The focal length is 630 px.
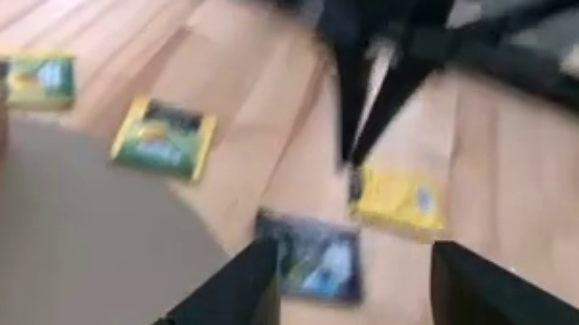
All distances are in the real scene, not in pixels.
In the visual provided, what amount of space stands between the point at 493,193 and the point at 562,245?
0.069 meters

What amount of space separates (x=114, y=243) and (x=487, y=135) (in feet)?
1.219

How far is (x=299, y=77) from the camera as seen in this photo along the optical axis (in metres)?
0.585

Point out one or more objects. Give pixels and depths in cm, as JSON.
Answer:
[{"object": "dark packet", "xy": [312, 260], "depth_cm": 41.9}, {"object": "yellow packet", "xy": [397, 200], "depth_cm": 48.7}]

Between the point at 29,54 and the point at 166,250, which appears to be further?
the point at 29,54

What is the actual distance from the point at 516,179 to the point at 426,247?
147 mm

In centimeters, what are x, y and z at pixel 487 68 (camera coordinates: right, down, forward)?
(21.6, -10.2, 67.4)

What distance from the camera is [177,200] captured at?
42.9 cm

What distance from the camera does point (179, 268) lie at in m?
0.388

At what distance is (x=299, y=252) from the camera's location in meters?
0.421

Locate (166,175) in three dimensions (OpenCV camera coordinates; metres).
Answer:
(-0.087, 0.010, 0.443)

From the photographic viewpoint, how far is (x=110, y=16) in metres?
0.577

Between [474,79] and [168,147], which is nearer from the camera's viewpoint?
[168,147]

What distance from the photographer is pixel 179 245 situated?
40.1 cm

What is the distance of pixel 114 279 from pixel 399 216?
0.216m

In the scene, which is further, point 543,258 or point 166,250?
point 543,258

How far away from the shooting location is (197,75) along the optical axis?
0.545m

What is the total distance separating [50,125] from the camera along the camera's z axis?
1.478 ft
